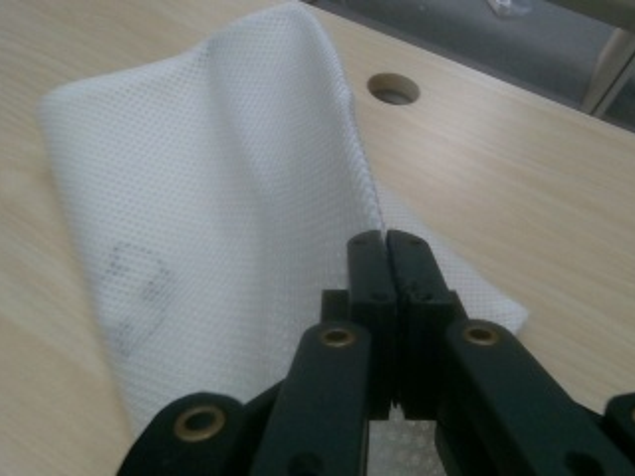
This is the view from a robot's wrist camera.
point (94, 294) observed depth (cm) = 24
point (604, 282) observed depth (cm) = 28
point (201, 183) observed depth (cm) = 26
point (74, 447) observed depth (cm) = 21
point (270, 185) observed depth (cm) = 23
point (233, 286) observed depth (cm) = 23
